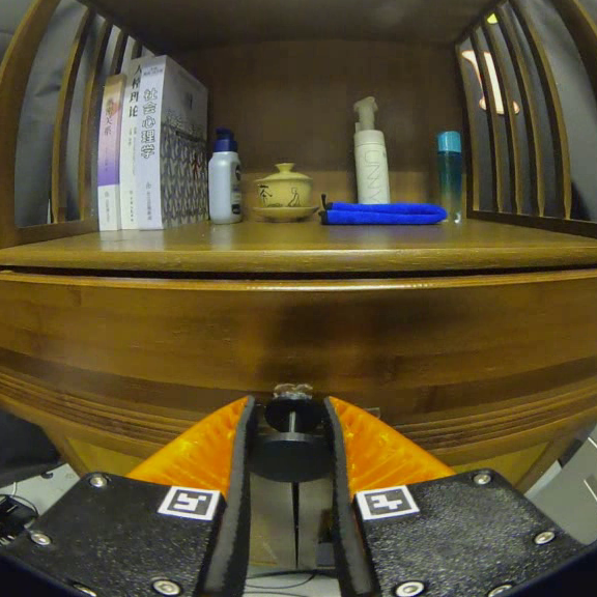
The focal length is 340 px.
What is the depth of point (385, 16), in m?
0.36
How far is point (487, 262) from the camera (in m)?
0.18
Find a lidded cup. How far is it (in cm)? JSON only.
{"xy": [283, 187], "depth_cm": 40.7}
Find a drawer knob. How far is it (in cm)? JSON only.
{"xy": [289, 444], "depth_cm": 11.6}
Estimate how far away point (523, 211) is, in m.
0.34
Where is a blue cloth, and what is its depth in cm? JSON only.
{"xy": [384, 212], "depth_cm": 35.7}
